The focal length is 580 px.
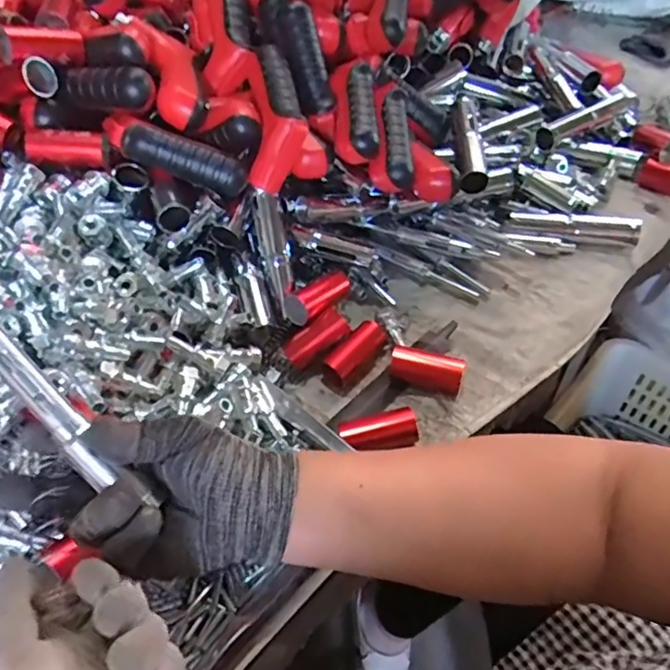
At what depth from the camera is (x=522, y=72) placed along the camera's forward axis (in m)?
0.788

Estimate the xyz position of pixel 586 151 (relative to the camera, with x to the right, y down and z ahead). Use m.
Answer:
(0.290, -0.212, 0.663)

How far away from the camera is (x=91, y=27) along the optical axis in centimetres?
57.5

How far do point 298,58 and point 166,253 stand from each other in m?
0.223

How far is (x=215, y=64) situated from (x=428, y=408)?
402 millimetres

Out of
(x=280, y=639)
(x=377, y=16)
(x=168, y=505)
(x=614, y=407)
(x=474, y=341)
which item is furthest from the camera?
(x=614, y=407)

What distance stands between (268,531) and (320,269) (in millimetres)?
327

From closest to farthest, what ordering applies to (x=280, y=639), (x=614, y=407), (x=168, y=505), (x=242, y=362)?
(x=168, y=505) < (x=280, y=639) < (x=242, y=362) < (x=614, y=407)

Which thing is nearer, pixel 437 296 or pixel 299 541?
pixel 299 541

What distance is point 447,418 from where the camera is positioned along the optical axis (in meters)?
0.479

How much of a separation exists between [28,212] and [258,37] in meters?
0.313

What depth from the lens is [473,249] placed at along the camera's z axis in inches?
22.22

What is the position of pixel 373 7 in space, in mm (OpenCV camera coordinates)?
(42, -357, 628)

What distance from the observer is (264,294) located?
53.9 cm

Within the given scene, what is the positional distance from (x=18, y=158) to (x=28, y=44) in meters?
0.095

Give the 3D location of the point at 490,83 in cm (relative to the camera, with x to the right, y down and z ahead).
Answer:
(19.9, -32.1, 73.6)

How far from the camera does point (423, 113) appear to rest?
61.7cm

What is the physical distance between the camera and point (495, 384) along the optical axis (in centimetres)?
50.2

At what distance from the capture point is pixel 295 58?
1.785 feet

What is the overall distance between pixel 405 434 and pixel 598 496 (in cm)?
16.6

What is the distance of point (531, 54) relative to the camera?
29.66 inches

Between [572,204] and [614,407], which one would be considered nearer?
[572,204]

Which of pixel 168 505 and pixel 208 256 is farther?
pixel 208 256
